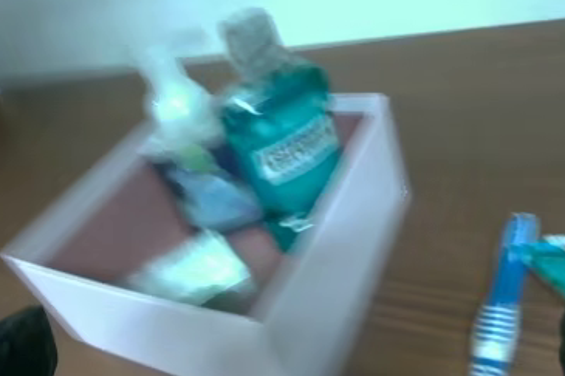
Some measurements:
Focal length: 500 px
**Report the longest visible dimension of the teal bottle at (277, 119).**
~15.6 cm

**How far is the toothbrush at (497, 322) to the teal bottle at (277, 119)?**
~17.4 cm

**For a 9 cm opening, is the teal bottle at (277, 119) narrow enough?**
yes

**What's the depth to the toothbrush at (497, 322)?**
~28.1 cm

